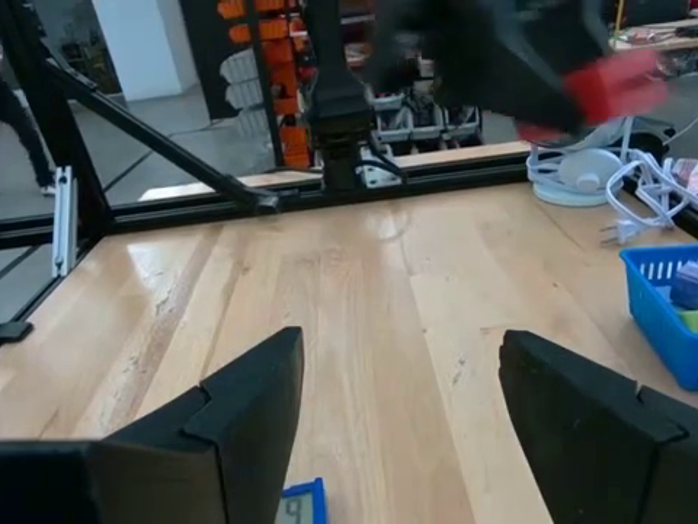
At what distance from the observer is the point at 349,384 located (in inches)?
14.51

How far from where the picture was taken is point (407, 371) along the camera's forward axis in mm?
373

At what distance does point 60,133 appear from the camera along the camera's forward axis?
61.3 centimetres

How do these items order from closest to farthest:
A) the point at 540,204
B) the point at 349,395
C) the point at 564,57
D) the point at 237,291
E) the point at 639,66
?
the point at 639,66 < the point at 564,57 < the point at 349,395 < the point at 237,291 < the point at 540,204

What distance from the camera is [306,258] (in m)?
0.56

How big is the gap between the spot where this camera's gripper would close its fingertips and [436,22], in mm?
185

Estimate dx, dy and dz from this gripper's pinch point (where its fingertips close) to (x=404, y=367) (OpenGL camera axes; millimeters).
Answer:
(33, -66, -268)

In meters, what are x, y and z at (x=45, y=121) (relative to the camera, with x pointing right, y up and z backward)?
(-0.388, 0.180, -0.601)

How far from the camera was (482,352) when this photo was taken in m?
0.38

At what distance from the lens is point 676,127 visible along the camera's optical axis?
118.21 inches

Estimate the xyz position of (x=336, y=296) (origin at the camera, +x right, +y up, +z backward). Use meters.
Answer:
(-0.012, -0.035, -0.479)

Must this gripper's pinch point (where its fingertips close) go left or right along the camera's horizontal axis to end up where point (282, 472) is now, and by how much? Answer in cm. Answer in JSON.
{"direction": "left", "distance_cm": 2.4}

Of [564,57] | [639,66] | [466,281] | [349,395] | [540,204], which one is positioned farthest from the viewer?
[540,204]

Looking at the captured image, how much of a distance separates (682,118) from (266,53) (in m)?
2.73

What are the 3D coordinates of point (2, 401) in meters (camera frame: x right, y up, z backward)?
(-0.297, -0.119, -0.402)

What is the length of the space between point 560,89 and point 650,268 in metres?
0.22

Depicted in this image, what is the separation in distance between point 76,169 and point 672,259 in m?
0.69

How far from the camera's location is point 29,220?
72.9 cm

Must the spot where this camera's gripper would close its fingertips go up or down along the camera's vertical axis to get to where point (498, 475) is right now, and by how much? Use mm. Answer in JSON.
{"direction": "down", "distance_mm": 112}

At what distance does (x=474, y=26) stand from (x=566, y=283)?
29.2 cm

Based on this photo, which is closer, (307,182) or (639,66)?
(639,66)

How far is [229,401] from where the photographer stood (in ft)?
0.23

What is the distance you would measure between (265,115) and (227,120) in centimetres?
203.9

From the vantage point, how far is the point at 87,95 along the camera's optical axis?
23.21 inches

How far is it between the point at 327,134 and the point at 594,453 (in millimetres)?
594

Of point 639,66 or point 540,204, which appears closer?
point 639,66

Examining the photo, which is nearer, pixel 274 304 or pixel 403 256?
pixel 274 304
